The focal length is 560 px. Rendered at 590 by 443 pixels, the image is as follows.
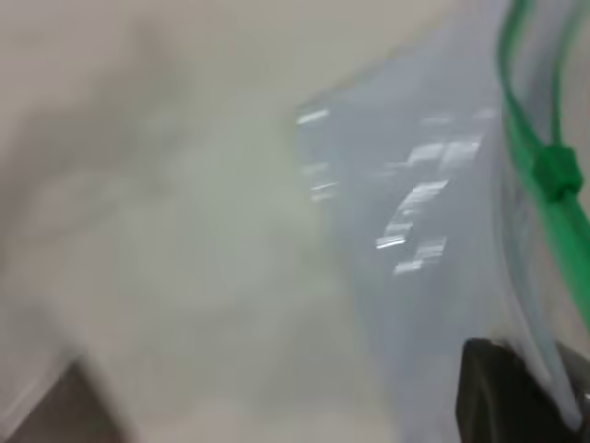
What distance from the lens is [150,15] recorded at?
0.481 metres

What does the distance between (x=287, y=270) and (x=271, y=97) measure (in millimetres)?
128

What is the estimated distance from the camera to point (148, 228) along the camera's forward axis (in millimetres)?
435

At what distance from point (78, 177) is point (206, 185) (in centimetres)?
14.2

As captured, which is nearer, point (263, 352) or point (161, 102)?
point (263, 352)

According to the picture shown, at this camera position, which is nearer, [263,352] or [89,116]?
[263,352]

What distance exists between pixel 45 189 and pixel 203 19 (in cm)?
20.9

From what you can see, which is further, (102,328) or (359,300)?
(102,328)

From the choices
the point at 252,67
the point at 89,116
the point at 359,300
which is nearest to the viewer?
the point at 359,300

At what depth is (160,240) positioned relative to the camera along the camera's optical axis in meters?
0.427

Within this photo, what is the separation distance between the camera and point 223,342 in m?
0.377

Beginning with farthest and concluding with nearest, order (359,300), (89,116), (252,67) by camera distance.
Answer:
(89,116) > (252,67) > (359,300)

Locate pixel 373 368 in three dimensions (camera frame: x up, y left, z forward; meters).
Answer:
(-0.082, -0.048, 0.323)

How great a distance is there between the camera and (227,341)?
1.234ft

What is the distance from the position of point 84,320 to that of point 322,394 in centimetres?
21.6

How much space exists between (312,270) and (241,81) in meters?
0.159

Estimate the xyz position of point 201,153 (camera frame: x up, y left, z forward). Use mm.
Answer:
(55, 67, 425)

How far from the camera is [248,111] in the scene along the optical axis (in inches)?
16.17

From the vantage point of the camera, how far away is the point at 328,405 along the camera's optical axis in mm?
332

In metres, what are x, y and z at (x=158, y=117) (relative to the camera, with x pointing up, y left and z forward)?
(0.088, 0.107, 0.455)

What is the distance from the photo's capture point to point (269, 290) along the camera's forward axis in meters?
0.368

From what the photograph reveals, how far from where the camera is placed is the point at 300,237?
0.365 m
